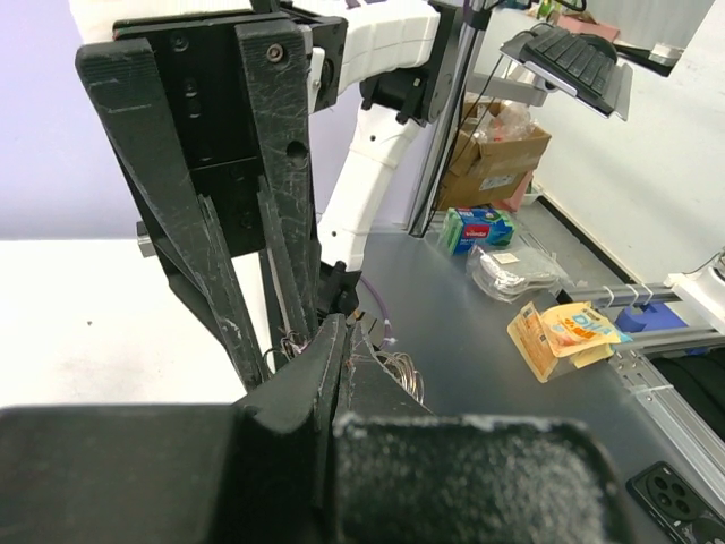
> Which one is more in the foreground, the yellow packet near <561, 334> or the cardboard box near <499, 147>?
The yellow packet.
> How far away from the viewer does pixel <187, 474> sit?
About 0.031 m.
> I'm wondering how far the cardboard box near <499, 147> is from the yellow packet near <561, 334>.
About 0.477 m.
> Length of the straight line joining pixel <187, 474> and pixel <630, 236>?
About 2.790 m.
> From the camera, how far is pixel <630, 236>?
About 2.388 m.
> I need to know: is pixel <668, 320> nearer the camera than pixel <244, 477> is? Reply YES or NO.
NO.
